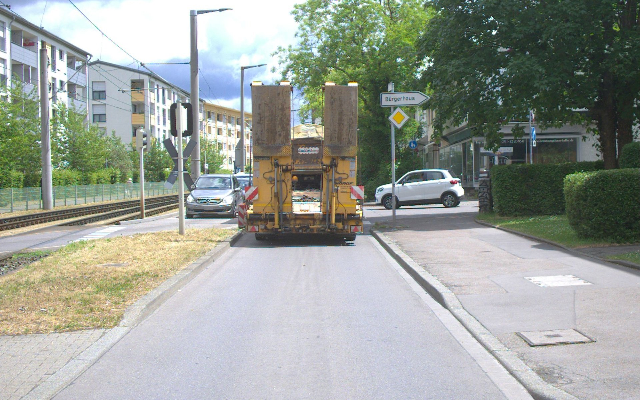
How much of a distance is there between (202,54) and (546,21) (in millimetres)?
28951

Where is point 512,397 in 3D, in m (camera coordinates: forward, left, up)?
(7.77, -1.32, -1.36)

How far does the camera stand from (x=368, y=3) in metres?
54.8

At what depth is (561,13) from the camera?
2996 centimetres

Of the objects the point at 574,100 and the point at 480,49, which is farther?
the point at 480,49

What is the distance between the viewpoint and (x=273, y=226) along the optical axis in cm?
2449

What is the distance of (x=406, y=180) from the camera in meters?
46.2

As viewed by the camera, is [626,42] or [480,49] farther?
[480,49]

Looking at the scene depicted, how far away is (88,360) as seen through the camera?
9298 millimetres

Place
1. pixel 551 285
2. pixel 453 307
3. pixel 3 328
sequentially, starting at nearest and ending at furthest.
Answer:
pixel 3 328
pixel 453 307
pixel 551 285

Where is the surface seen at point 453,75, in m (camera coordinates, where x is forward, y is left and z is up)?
(33.77, -4.02, 3.53)

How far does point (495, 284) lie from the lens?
1449 cm

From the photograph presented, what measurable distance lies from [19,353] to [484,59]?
23.2 m

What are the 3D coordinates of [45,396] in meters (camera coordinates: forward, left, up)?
(7.79, 1.86, -1.36)

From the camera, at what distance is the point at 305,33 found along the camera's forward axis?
6243 centimetres

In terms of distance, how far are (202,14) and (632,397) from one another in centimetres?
5096

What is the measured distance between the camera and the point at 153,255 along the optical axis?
19987 millimetres

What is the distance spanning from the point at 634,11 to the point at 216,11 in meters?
28.9

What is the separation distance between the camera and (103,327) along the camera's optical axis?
36.5 ft

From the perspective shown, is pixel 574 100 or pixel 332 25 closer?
pixel 574 100

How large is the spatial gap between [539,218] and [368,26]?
31998 mm

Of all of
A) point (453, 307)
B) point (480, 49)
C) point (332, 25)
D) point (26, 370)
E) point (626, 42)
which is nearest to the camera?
point (26, 370)

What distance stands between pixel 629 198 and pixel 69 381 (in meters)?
13.6
